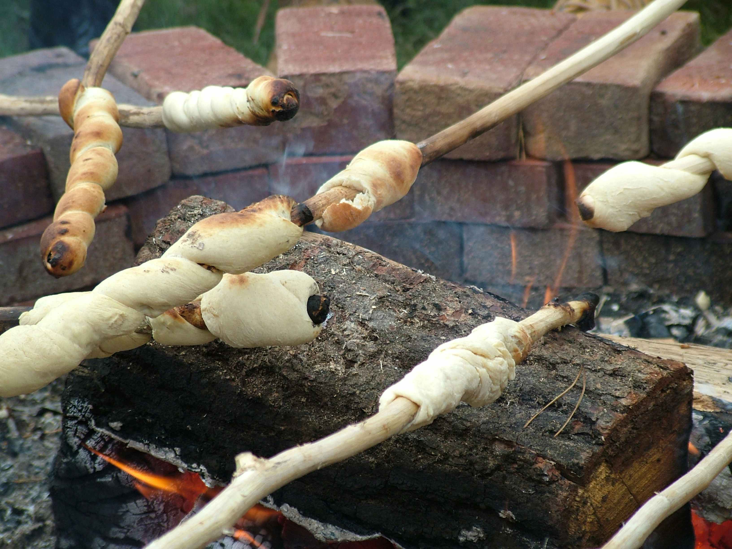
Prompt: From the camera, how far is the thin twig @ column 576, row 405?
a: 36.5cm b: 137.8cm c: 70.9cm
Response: c

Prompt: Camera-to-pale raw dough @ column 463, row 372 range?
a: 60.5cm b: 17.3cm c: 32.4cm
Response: a

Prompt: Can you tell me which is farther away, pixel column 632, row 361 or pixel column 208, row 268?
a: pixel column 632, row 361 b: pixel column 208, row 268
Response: a

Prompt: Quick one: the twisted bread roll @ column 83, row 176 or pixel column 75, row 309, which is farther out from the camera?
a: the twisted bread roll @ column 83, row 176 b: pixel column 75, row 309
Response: a

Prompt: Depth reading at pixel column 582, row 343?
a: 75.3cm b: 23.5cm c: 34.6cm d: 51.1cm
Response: a

